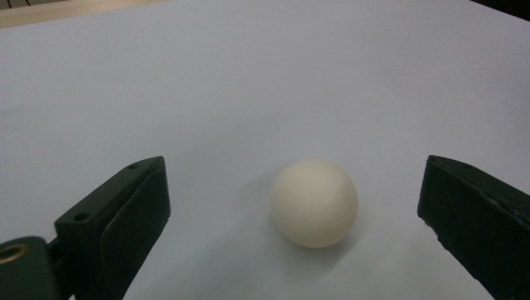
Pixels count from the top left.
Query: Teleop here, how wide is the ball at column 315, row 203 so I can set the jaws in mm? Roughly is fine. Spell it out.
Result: Thirty-eight millimetres.
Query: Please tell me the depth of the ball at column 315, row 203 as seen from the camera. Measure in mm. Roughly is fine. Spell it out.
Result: One hundred eleven millimetres.
